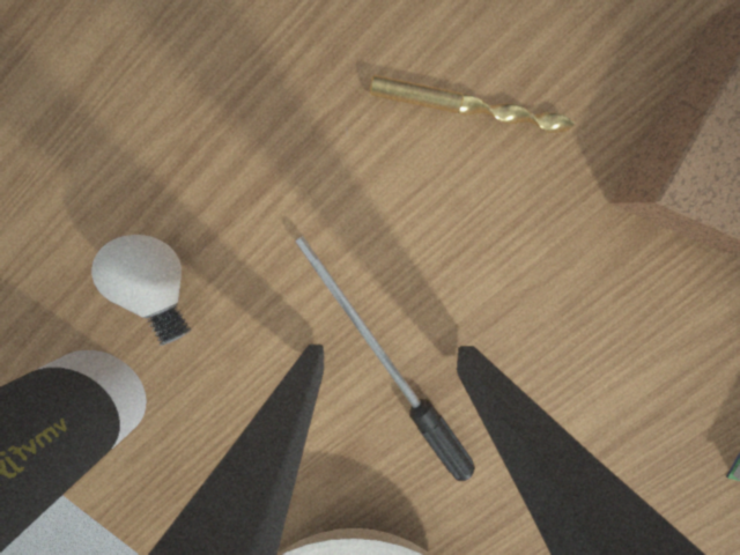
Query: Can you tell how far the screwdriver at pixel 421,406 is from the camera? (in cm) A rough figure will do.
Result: 13 cm
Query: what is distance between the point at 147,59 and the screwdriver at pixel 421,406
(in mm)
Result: 163 mm
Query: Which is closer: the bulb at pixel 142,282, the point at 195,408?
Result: the bulb at pixel 142,282
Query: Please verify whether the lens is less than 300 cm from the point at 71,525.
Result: yes
